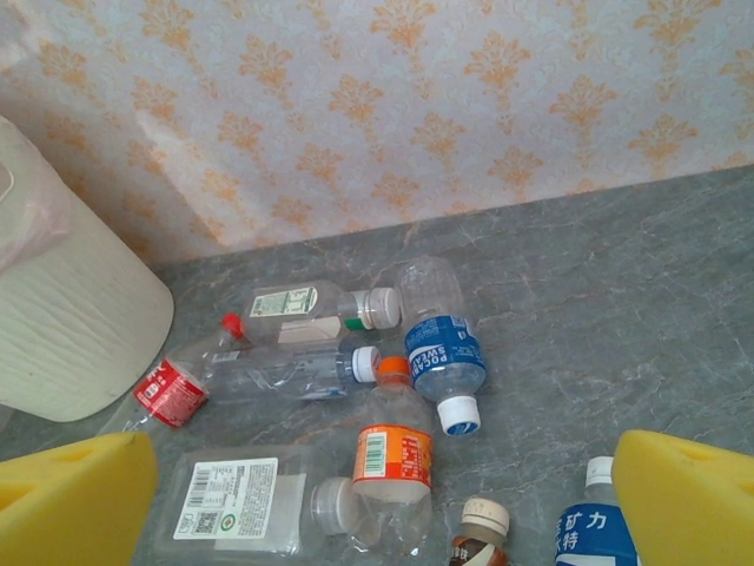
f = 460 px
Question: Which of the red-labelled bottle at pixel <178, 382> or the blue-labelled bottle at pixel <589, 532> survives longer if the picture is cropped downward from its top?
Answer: The blue-labelled bottle

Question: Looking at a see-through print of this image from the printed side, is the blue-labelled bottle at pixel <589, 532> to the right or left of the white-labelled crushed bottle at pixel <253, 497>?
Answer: Right

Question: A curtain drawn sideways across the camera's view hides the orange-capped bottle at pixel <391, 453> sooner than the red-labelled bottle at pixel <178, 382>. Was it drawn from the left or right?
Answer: Right

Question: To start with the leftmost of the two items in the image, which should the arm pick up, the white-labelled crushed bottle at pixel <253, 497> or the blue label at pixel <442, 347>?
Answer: The white-labelled crushed bottle

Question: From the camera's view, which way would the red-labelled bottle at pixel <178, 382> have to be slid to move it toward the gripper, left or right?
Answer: Right

